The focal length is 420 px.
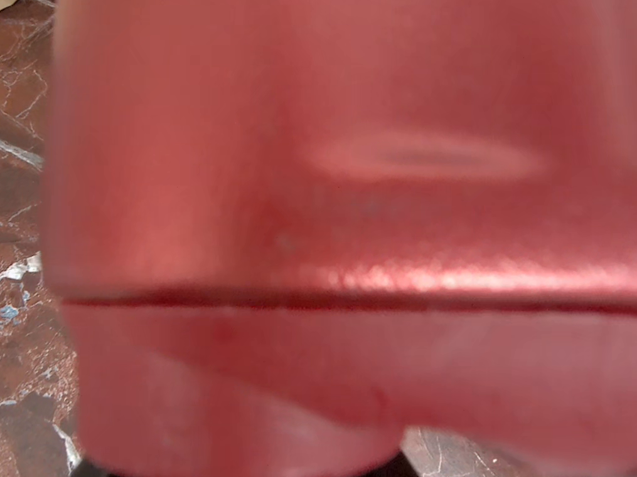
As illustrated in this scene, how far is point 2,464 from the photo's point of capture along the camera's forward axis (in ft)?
0.76

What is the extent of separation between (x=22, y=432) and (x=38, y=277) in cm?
8.5

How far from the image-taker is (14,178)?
250 mm

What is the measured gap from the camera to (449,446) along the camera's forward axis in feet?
0.95

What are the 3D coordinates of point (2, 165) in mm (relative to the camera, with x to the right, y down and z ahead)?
(-211, -46, 249)

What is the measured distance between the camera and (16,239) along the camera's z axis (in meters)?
0.25

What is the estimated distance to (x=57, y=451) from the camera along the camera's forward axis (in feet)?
0.78

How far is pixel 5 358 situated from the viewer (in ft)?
0.78

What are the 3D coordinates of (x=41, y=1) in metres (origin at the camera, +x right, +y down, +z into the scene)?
(-0.202, -0.163, 0.267)

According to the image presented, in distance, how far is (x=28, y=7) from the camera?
10.42 inches

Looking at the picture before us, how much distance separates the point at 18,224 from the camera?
0.25 metres

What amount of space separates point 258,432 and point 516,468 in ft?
0.99

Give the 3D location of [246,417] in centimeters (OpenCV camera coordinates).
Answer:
(-0.8, 1.8, 4.8)

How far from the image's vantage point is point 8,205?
24.7 cm
